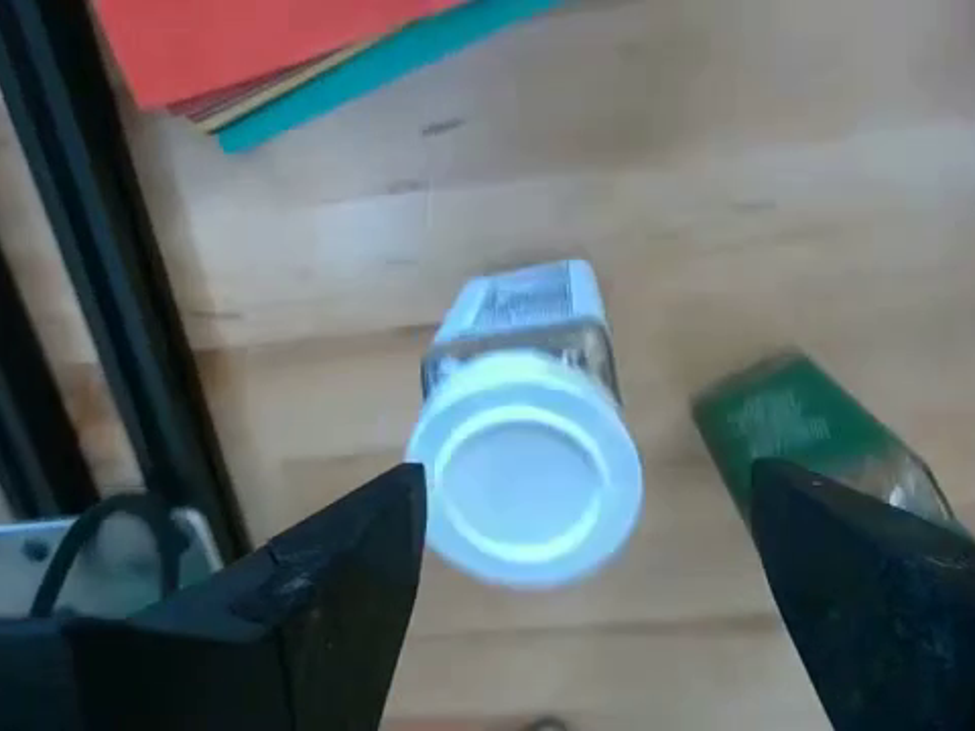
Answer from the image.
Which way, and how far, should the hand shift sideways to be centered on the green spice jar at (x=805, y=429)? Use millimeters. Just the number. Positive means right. 64
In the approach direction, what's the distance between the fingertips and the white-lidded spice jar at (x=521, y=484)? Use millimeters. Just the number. 7
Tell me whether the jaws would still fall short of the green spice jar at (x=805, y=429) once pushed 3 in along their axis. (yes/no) No.
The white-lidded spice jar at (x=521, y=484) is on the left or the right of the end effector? left
